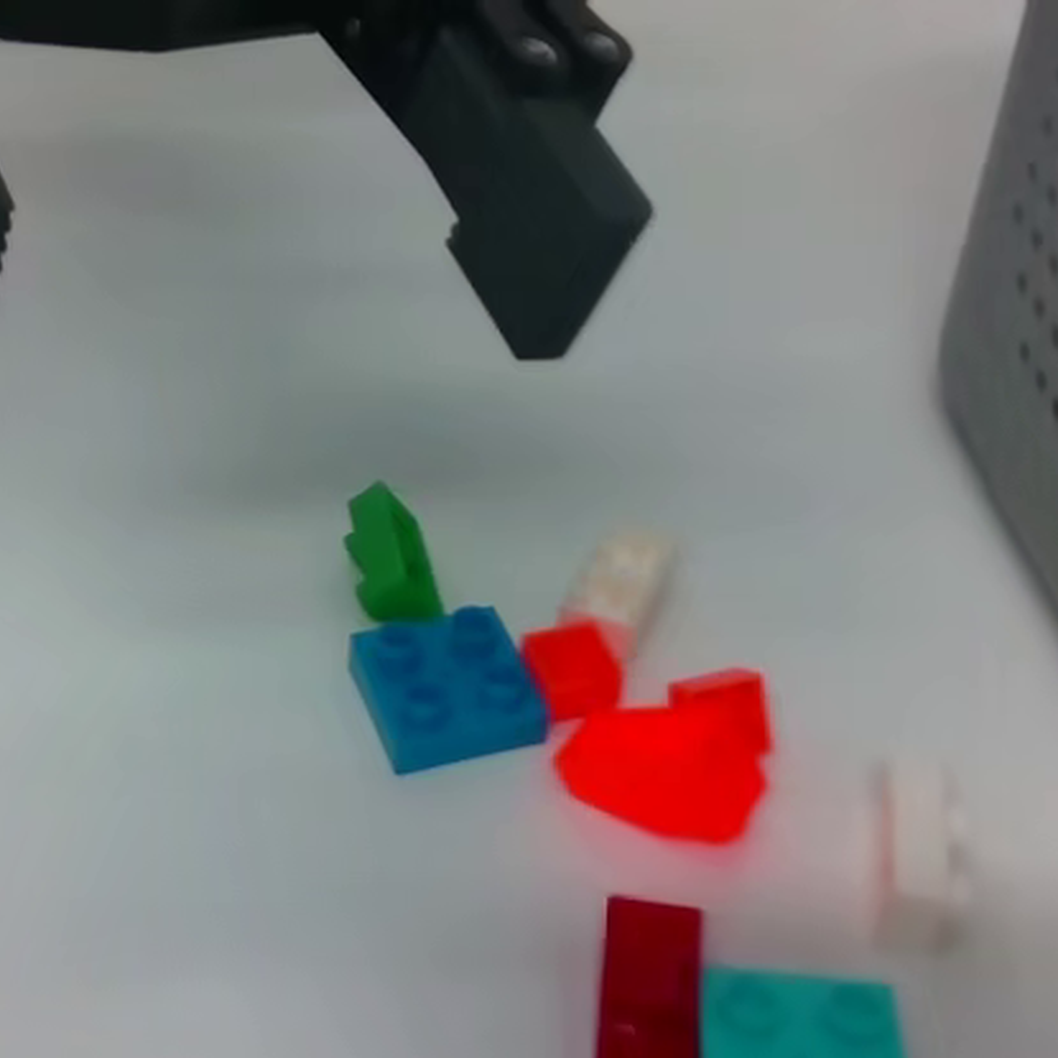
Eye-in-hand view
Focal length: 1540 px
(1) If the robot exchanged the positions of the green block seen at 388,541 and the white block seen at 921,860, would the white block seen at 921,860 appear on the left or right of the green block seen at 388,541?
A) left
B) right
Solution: A
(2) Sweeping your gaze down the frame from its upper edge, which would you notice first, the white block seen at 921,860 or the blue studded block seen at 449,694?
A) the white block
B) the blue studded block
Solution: B
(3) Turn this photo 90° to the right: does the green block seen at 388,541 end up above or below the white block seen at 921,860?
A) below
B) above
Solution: B
